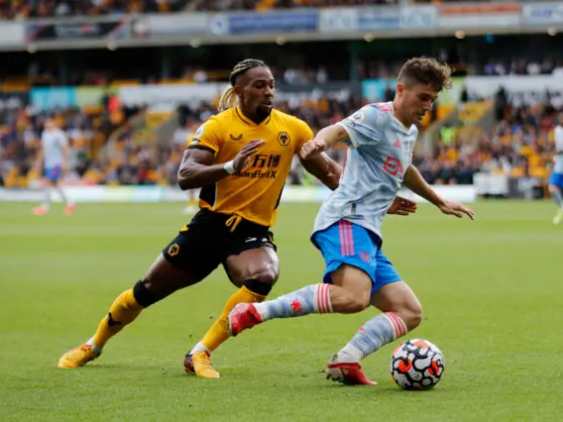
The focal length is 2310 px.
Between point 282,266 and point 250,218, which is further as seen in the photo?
point 282,266

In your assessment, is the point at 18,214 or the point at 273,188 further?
the point at 18,214

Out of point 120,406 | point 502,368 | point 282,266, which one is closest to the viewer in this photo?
point 120,406

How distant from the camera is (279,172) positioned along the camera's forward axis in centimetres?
1573

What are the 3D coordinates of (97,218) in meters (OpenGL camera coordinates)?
(-4.62, -0.19, -58.06)

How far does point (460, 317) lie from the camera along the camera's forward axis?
2129 cm

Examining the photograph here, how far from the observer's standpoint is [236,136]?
15432 mm

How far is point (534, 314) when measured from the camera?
2150 centimetres

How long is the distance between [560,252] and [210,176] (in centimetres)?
2227

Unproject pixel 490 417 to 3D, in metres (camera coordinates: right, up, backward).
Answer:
(1.05, -1.04, -11.56)

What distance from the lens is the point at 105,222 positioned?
54338 mm

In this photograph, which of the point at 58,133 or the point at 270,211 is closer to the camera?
the point at 270,211

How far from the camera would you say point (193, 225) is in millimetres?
15699

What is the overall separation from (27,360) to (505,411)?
5.75 metres

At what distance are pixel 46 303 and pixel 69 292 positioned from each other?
203cm

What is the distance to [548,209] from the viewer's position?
63894 millimetres

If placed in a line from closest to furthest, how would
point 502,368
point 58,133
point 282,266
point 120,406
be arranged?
point 120,406, point 502,368, point 282,266, point 58,133

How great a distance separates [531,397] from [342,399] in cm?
105

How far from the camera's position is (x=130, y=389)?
45.1 feet

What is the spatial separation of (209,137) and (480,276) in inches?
555

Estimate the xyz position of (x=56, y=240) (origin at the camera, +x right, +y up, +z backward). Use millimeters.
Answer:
(-4162, -542, -42807)

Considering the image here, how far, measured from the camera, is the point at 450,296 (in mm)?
24849

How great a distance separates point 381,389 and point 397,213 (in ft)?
5.91
